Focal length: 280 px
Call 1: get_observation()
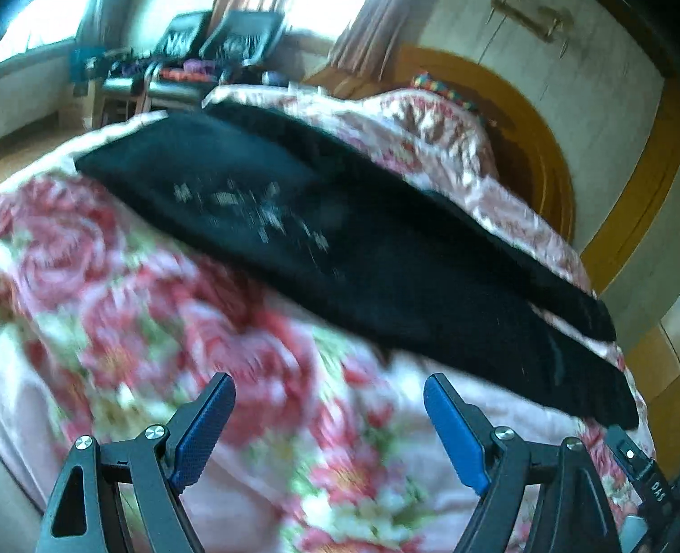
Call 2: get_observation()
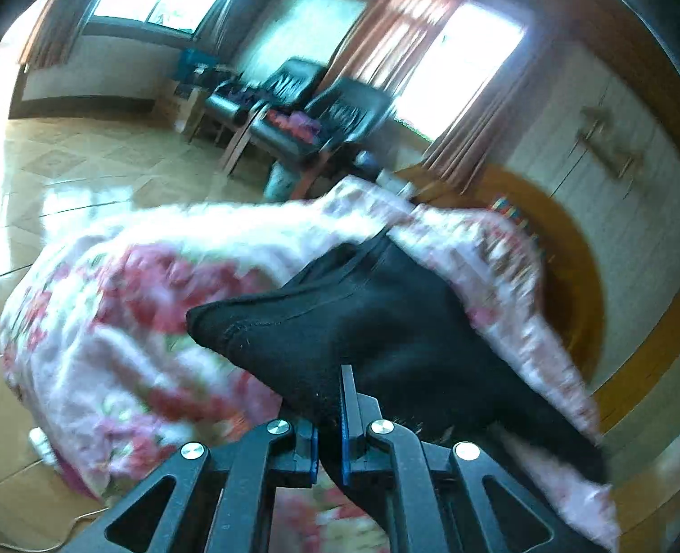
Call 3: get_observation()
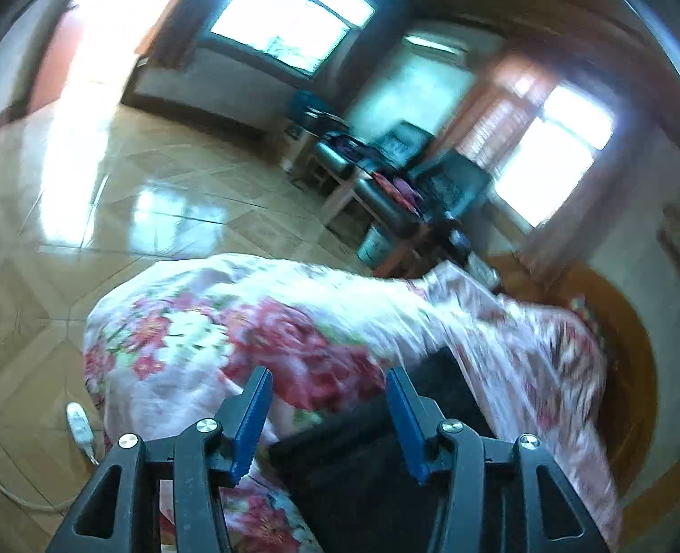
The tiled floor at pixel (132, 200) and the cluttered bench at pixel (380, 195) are one thousand four hundred ten millimetres apart.
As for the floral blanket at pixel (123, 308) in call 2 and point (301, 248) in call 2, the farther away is point (301, 248) in call 2.
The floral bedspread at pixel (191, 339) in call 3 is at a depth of one hundred sixty-two millimetres.
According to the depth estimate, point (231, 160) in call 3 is one thousand nine hundred seventy-five millimetres from the camera.
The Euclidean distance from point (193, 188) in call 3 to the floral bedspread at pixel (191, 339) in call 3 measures one thousand four hundred fifty-five millimetres.
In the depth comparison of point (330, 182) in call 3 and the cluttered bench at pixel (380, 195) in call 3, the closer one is the cluttered bench at pixel (380, 195) in call 3.
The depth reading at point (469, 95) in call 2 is one thousand five hundred fifty-three millimetres.
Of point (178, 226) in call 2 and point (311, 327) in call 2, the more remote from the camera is point (178, 226) in call 2.
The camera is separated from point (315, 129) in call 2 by one thousand five hundred fifty-nine millimetres.
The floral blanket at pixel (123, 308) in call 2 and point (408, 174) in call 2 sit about one thousand nine hundred sixty-nine millimetres from each other.
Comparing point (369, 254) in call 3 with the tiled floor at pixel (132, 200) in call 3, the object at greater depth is point (369, 254) in call 3.
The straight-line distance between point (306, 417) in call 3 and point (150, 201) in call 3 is one thousand two hundred seventy-four millimetres.
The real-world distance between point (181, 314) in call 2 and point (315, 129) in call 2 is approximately one thousand six hundred ninety millimetres.
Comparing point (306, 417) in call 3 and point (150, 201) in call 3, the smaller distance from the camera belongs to point (306, 417) in call 3.
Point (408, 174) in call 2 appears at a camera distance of one thousand eight hundred forty-seven millimetres.
